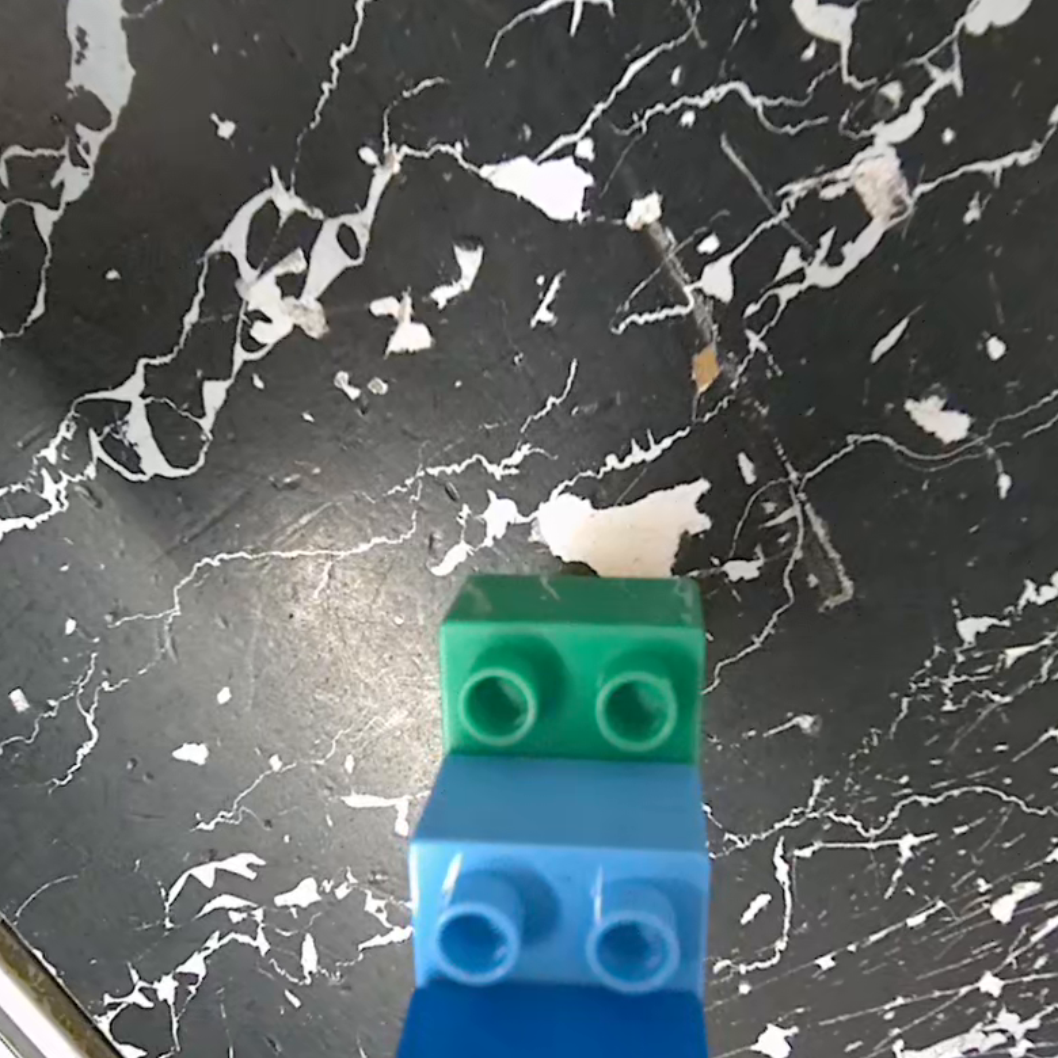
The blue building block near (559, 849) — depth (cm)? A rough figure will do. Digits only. 10
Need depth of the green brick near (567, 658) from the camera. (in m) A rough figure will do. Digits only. 0.11
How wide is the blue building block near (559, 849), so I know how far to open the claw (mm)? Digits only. 32
